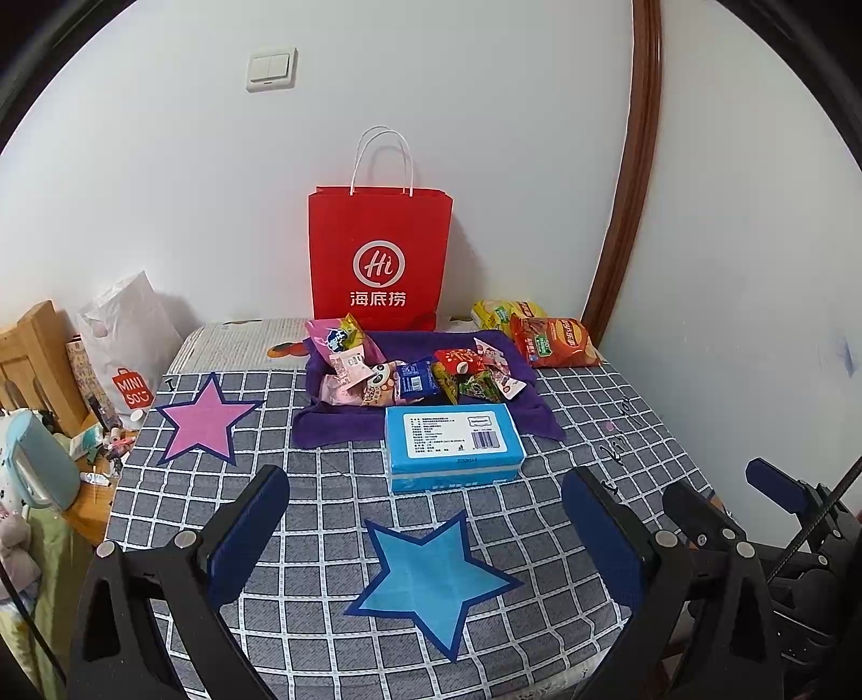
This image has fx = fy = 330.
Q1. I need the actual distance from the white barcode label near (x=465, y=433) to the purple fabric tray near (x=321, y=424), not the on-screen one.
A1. 17.9 centimeters

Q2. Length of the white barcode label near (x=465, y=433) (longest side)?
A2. 11.3 centimeters

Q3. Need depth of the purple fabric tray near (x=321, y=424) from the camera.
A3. 40.3 centimeters

